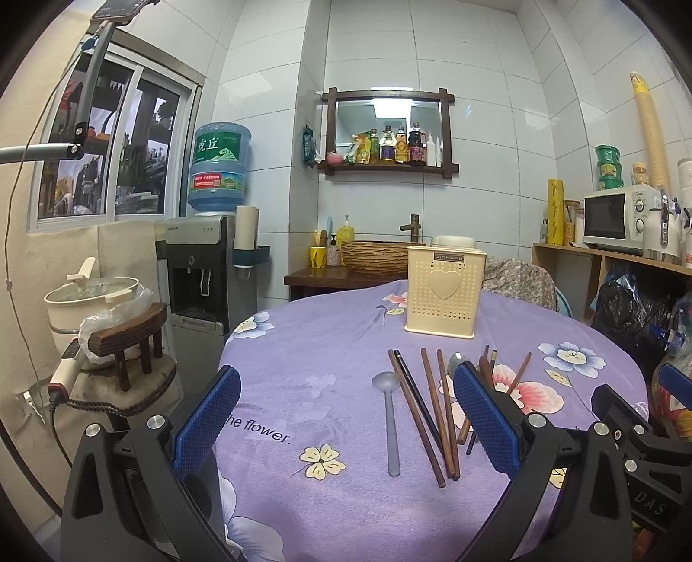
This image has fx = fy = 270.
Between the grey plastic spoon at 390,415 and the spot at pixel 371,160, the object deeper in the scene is the spot at pixel 371,160.
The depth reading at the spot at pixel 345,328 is 0.484 m.
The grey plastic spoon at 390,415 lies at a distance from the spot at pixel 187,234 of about 0.978 m.
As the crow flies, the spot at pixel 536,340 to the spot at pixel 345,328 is 0.373 m.
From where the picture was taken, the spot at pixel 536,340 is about 0.404 m away.
